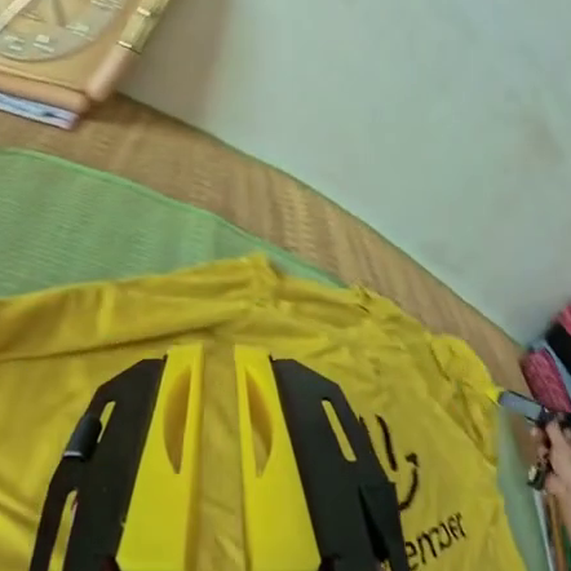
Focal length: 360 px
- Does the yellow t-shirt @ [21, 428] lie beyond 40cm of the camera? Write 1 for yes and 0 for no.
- 0
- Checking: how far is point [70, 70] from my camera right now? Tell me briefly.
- Roughly 40.3cm from the viewpoint.
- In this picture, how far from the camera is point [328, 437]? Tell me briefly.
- Around 8.5cm.
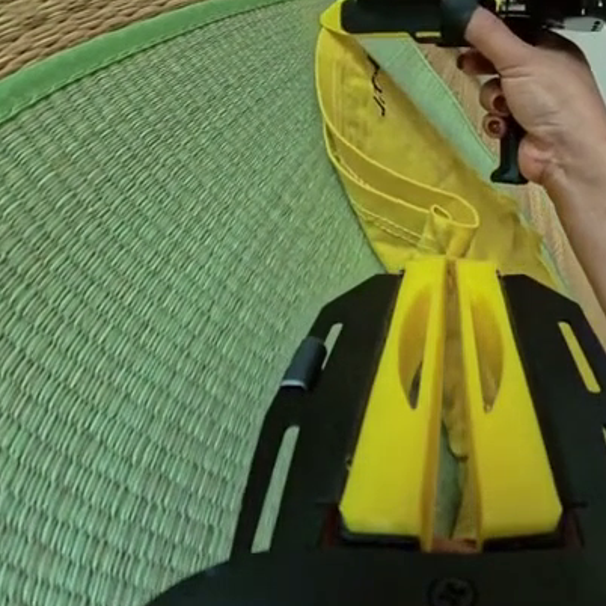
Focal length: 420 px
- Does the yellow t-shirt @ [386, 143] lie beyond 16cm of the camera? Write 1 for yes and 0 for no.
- 1
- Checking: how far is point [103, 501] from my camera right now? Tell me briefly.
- Roughly 9.7cm from the viewpoint.
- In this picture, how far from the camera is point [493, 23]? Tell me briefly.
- Around 18.1cm.
